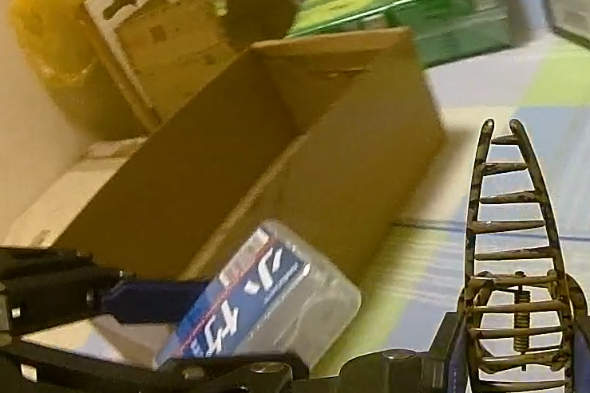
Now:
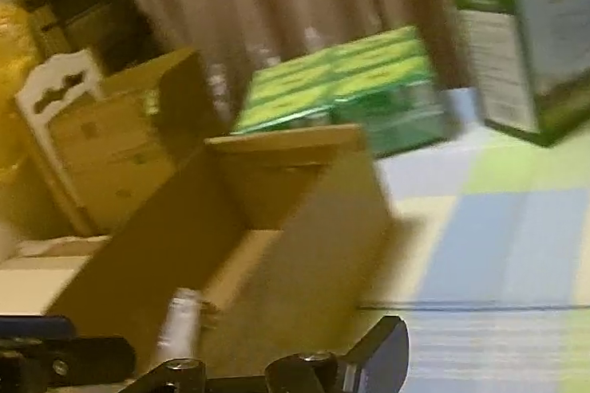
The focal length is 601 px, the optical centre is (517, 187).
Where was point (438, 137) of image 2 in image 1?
[503, 43]
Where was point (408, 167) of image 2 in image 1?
[465, 75]
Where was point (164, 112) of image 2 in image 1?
[232, 13]
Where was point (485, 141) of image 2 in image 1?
[551, 50]
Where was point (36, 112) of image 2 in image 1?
[106, 17]
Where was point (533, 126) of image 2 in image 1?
out of view
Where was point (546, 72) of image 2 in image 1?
out of view
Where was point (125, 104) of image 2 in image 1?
[194, 7]
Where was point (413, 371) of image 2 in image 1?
[440, 299]
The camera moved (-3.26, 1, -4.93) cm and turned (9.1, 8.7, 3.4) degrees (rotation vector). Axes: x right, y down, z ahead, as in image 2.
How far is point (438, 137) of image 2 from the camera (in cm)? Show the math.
Same point in image 1: (503, 43)
Lens distortion: small
Without the rotation = (503, 43) rotated by (-9.1, -8.7, -3.4) degrees = (406, 143)
Shift in x = 406 - 438 = -32 px
Pixels from centre = 406 - 517 = -111 px
Depth = (focal length · move right - pixels from centre · move ahead) / shift = (601 · (-3.26) - (-111) · (-4.93)) / (-32) = (-1959.26 - 547.23) / (-32) = -2506.49 / (-32) = 78.3 cm
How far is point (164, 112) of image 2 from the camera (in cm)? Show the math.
Same point in image 1: (232, 13)
Lens distortion: too large to triangulate
Depth by eye ≈ 119.3 cm
